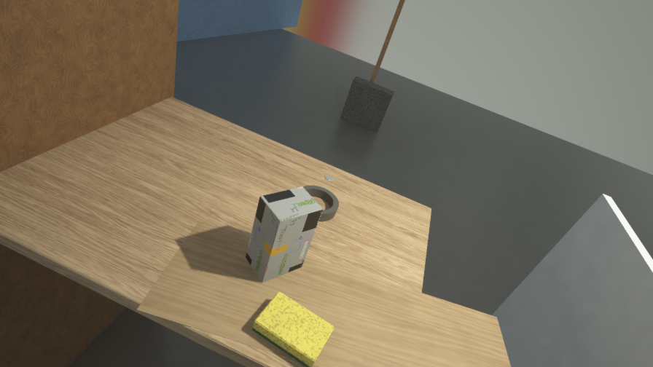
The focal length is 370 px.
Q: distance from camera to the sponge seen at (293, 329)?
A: 568 millimetres
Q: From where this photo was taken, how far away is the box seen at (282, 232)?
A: 591 millimetres
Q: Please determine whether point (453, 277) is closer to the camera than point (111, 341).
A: no
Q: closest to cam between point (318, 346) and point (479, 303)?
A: point (318, 346)
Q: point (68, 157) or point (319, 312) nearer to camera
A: point (319, 312)
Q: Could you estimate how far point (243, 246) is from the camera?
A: 707 millimetres
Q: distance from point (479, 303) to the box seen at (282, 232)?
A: 1667 millimetres
